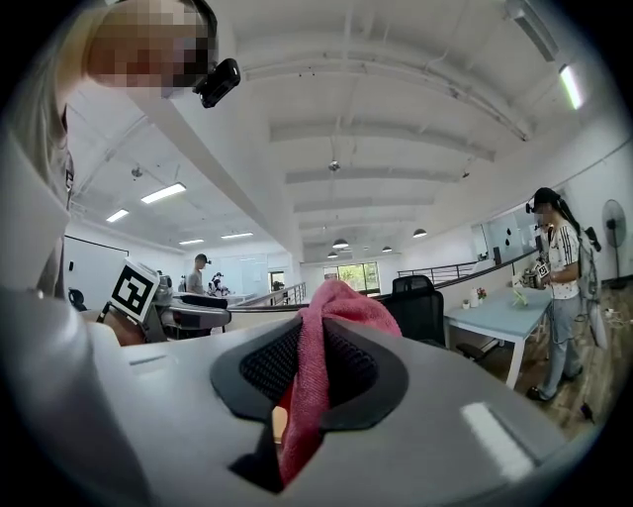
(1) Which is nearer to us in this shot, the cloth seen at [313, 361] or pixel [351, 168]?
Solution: I'd say the cloth seen at [313, 361].
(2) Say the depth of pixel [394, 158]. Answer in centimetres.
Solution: The camera is 310.5 centimetres from pixel [394, 158].
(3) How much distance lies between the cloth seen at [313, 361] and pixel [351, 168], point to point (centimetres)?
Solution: I get 413.0 centimetres.
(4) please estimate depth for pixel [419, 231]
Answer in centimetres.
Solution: It's about 471.2 centimetres away.
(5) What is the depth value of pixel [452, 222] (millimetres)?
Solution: 4170 millimetres.
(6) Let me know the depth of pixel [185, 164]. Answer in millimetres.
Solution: I'd estimate 2283 millimetres.
